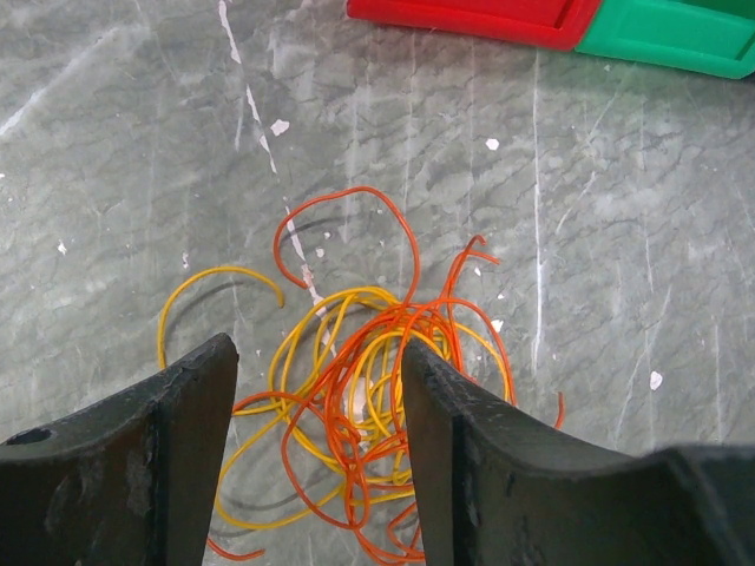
Input: Are my fingertips within 0.5m of the green bin seen at 706,35?
Output: Yep
Input: Should the TCP slide left or right to align with the red bin seen at 539,22?
Output: My answer: right.
Input: How far forward, along the gripper's axis, is the red bin seen at 539,22 from the tips of the jaws? Report lengths in metres.
Output: 0.170m more.
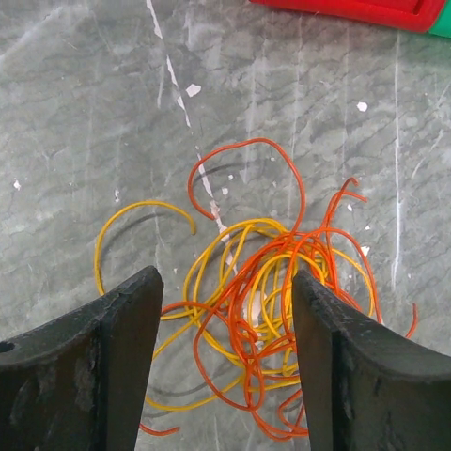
Input: Are my fingertips within 0.1m of the red bin seen at 411,19?
Output: Nope
